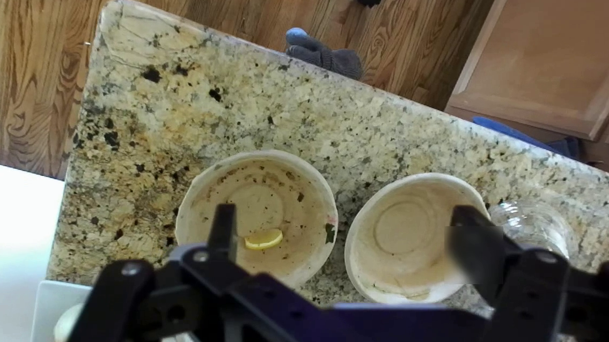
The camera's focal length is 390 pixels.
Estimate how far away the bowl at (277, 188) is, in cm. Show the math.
True span ≈ 19.8 cm
Opposite edges: (192, 182), (334, 239)
Apparent span = √((334 - 192)² + (239 - 182)²) = 153 px
Depth = focal length · true span / apparent span = 390 · 19.8 / 153 = 50.5 cm
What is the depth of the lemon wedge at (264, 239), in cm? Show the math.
True span ≈ 5.4 cm
Opposite edges: (245, 244), (282, 235)
Apparent span = √((282 - 245)² + (244 - 235)²) = 38 px
Depth = focal length · true span / apparent span = 390 · 5.4 / 38 = 55.4 cm
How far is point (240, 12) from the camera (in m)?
1.342
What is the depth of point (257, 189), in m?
0.544
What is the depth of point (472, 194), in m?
0.534
